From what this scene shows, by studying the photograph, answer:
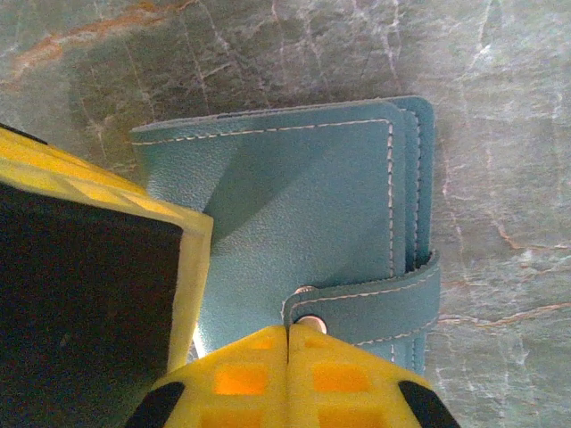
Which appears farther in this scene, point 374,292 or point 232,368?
point 374,292

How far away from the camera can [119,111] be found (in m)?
0.10

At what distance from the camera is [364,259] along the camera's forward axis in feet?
0.30

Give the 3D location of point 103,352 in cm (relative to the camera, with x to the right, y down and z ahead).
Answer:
(-2.9, 2.2, 5.4)

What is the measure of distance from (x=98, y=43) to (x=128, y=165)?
3.6 cm

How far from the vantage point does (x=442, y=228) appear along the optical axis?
102 millimetres

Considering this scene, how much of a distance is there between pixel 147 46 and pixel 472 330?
13.3 cm

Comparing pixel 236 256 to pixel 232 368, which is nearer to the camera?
pixel 232 368

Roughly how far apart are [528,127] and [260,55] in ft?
0.23

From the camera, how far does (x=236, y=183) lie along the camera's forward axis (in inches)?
3.49

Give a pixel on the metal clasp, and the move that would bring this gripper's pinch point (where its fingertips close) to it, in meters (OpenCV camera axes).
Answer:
(310, 322), offset (0.006, -0.005, 0.000)

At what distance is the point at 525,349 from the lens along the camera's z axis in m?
0.12

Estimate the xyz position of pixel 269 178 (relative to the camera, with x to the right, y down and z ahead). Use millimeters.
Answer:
(-5, -8, 87)

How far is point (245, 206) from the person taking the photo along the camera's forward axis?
91mm

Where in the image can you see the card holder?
(304, 196)

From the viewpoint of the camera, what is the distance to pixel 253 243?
9.4cm

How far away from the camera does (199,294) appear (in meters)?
0.07

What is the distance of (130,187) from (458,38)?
0.10m
